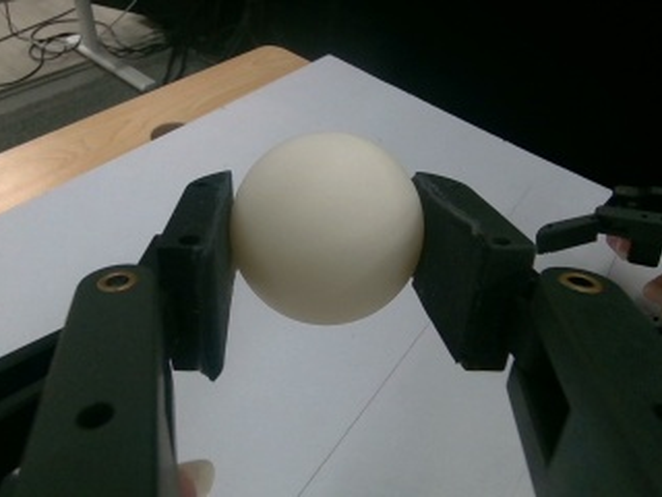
Relative to the camera, the spot at x=398, y=48 sits at a depth of 128.4 centimetres.
Relative to the camera, the smooth cream-white ball at x=327, y=226 sits at a depth of 9.6 centimetres.
Relative to the camera, the spot at x=400, y=54 sits at a depth of 128.3 centimetres.
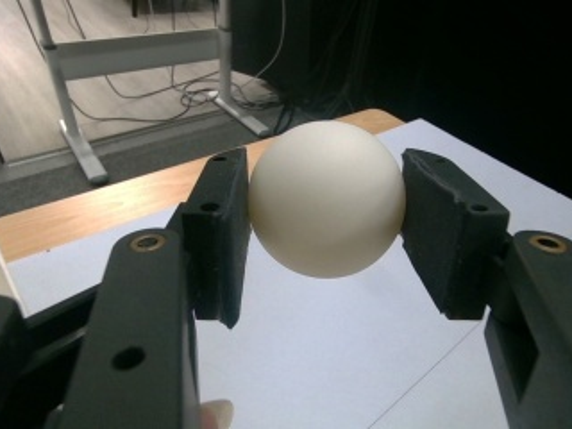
Relative to the camera, the spot at x=390, y=329 sits at a depth of 34.4 centimetres.
Relative to the camera, the pale ball at x=328, y=199 sits at a depth of 10.0 centimetres.
Relative to the camera, the spot at x=558, y=251 sits at a depth of 7.3 centimetres.
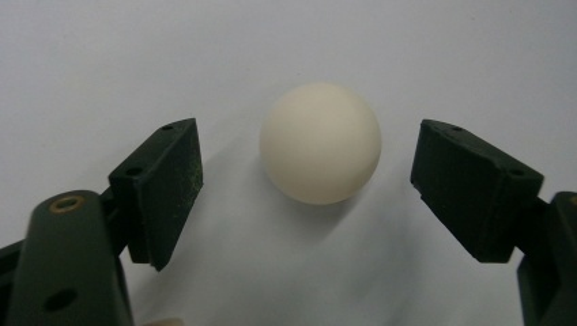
Relative to the camera, the ball at x=319, y=143 sits at a depth of 8.2 centimetres.
Relative to the camera, the spot at x=321, y=250 sits at a depth of 10.5 centimetres.
Relative to the camera, the spot at x=538, y=128 sits at a depth of 13.7 centimetres.
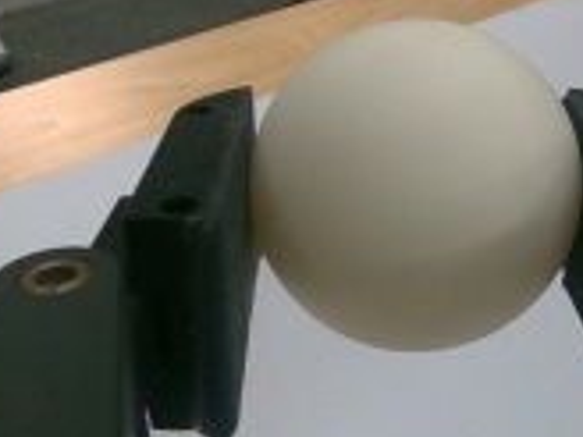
Relative to the camera, the spot at x=474, y=200 sits at a depth of 9.5 centimetres.
Relative to the camera, the cream-white ball at x=417, y=182 sits at a depth of 9.6 centimetres.
Relative to the camera, the spot at x=431, y=325 sits at a depth of 9.8 centimetres.
